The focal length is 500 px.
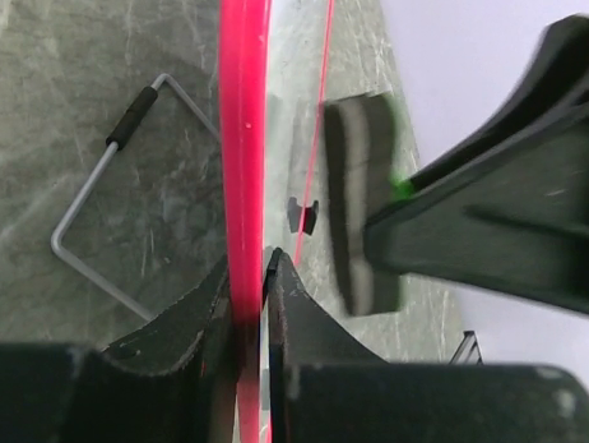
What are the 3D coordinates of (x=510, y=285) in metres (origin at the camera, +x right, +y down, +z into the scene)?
(0.068, 0.020, 0.160)

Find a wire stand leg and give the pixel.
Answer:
(84,192)

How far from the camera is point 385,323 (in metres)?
0.564

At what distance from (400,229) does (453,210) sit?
17mm

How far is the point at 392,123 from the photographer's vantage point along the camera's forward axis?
0.513 feet

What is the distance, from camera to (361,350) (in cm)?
8.1

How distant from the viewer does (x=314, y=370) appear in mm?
40

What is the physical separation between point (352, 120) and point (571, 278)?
85mm

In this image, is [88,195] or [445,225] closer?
[445,225]

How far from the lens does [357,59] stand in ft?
2.159

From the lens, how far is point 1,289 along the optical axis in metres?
0.216

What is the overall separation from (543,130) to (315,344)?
109 mm

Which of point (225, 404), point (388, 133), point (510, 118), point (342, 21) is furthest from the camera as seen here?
point (342, 21)

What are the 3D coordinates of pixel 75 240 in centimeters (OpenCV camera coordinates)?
(-11.2, 1.0, 25.2)

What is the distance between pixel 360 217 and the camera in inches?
6.37

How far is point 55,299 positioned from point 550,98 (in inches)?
9.12

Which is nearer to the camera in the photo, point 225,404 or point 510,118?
point 225,404

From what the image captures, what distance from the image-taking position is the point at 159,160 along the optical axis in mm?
314
